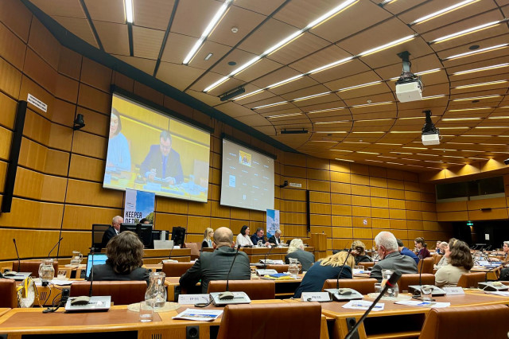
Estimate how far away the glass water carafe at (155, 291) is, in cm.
176.3
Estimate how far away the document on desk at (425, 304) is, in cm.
197.9
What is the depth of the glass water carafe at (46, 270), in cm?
268.9
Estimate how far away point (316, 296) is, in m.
2.037
